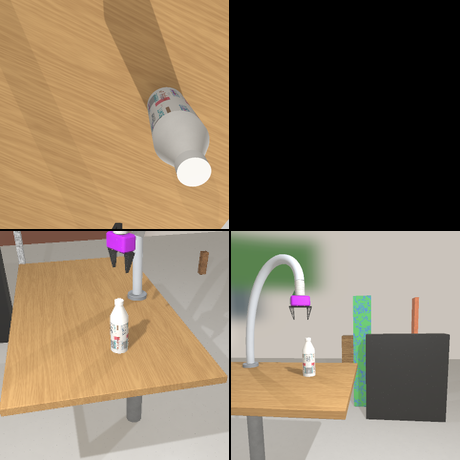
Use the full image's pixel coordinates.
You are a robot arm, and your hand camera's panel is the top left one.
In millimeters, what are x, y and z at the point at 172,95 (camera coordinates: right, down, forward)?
(81, -26, 316)

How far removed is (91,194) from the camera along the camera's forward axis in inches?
17.63

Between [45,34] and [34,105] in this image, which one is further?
[34,105]

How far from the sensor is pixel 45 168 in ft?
1.426

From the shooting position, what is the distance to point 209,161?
1.325 feet

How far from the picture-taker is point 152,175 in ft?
1.386

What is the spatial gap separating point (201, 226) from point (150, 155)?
194mm

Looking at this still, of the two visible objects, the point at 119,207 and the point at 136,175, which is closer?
the point at 136,175

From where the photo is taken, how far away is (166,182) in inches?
16.74

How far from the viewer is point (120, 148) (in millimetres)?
408

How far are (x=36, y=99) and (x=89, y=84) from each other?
93mm

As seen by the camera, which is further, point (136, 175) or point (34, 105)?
point (136, 175)

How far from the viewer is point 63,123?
0.399 metres

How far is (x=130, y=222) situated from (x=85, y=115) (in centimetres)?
24.2

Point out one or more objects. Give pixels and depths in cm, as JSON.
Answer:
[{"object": "bottle", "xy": [179, 136], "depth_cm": 22.4}]

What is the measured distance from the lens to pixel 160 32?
33.6 centimetres

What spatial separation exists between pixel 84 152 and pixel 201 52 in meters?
0.258

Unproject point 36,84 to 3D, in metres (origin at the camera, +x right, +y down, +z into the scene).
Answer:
(-0.125, -0.048, 0.379)
